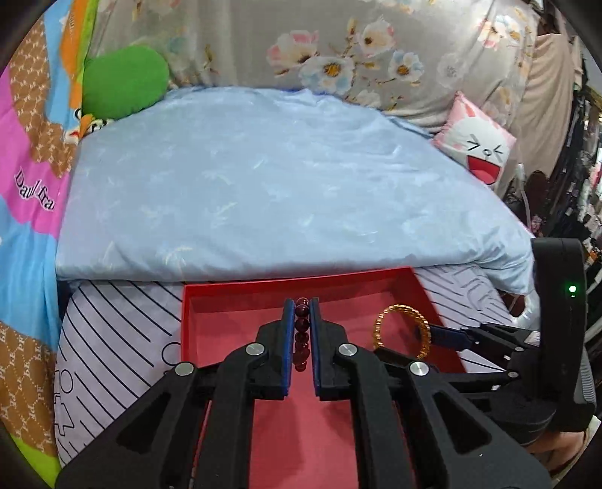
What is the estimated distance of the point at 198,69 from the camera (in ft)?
1.987

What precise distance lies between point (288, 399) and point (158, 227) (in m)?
0.220

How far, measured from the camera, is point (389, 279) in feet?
0.830

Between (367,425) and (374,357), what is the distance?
0.031 meters

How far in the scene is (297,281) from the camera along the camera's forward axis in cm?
20.9

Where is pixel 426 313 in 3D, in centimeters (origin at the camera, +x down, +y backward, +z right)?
(7.4, -21.6, 13.6)

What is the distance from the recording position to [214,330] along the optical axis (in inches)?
7.82

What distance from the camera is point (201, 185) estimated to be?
290 mm

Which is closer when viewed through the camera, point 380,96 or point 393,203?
point 393,203

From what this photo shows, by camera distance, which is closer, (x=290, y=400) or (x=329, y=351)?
(x=329, y=351)

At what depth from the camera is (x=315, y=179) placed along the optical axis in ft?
1.168

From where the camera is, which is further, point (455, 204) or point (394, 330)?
point (455, 204)

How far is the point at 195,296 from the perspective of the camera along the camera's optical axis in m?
0.189

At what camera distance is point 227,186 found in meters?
0.299

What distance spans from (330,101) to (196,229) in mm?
787

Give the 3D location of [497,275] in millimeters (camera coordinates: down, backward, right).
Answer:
(70, -390, 454)

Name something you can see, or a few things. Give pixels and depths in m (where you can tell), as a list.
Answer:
- colourful blanket (26,188)
- light blue folded quilt (263,181): 0.324 m
- red open box (233,297): 0.202 m
- pink cartoon pillow (477,151): 0.704 m
- green plush (124,79)
- dark red bead bracelet (302,335)

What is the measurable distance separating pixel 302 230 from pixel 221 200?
0.110 meters
